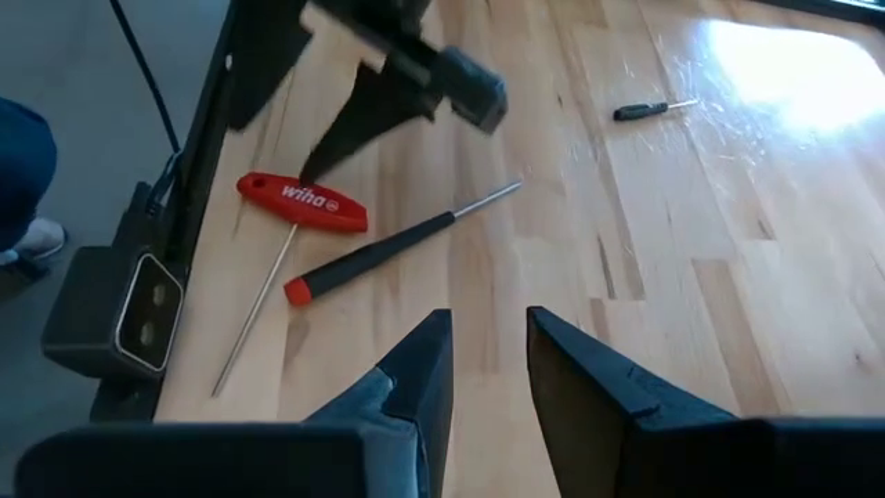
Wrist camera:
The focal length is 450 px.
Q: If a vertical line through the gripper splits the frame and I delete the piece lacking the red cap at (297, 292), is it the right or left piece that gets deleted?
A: right
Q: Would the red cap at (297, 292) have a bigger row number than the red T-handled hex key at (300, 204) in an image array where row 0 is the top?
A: yes
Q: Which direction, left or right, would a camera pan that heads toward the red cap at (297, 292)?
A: left
